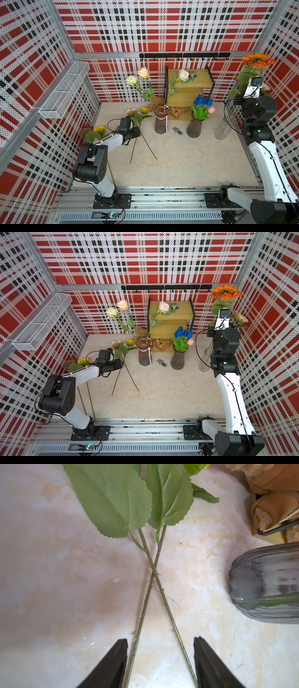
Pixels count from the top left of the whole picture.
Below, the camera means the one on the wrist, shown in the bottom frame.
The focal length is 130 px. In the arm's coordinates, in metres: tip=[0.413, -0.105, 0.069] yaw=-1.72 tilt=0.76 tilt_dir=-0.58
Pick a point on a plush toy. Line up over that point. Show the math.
Plush toy: pixel (283, 489)
Where the gripper would land: (141, 630)
Offset right in the picture: about 0.205 m
Offset up in the picture: about 0.190 m
Picture right, in the arm's axes = (cos(yaw), sin(yaw)) = (cos(-1.72), sin(-1.72)) = (-0.149, -0.989)
Picture up, in the arm's axes = (-sin(yaw), cos(yaw)) = (0.989, -0.149)
Move = offset right * picture right + offset up * picture up = 0.205 * (-0.149, -0.989) + 0.190 * (0.989, -0.149) = (0.157, -0.231) m
Goal = tip + move = (0.413, -0.105) + (0.157, -0.231) = (0.570, -0.336) m
Distance to move = sqrt(0.157^2 + (-0.231)^2) = 0.279 m
Lined up already (within 0.02 m)? 0.279 >= 0.02, so no
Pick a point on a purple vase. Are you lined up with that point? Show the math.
Purple vase: pixel (283, 582)
Where the gripper would land: (141, 630)
Offset right in the picture: about 0.138 m
Offset up in the picture: about 0.049 m
Picture right, in the arm's axes = (cos(yaw), sin(yaw)) = (cos(-1.72), sin(-1.72)) = (-0.149, -0.989)
Picture up, in the arm's axes = (-sin(yaw), cos(yaw)) = (0.989, -0.149)
Move = offset right * picture right + offset up * picture up = 0.138 * (-0.149, -0.989) + 0.049 * (0.989, -0.149) = (0.028, -0.144) m
Goal = tip + move = (0.413, -0.105) + (0.028, -0.144) = (0.441, -0.249) m
Distance to move = sqrt(0.028^2 + (-0.144)^2) = 0.147 m
Lined up (within 0.02 m)? 0.147 >= 0.02, so no
